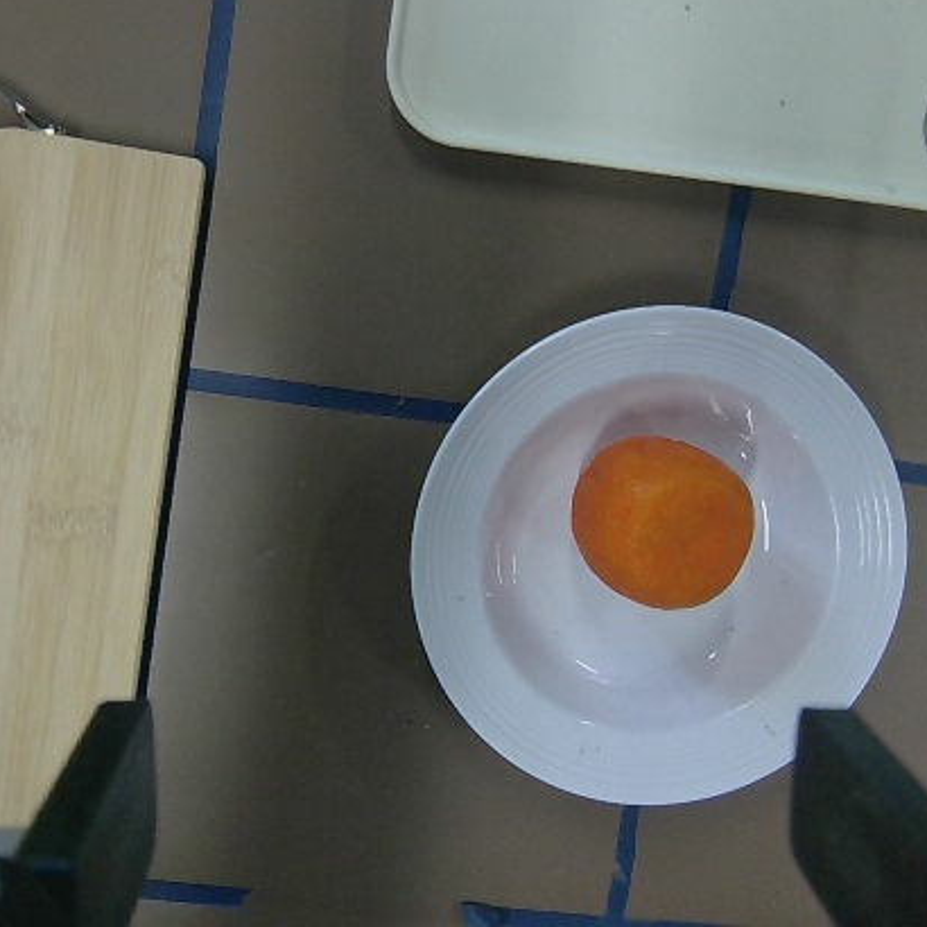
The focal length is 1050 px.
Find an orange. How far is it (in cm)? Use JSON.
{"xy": [663, 518], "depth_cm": 41.8}
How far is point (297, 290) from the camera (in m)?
0.471
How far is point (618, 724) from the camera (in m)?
0.475
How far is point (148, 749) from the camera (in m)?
0.146
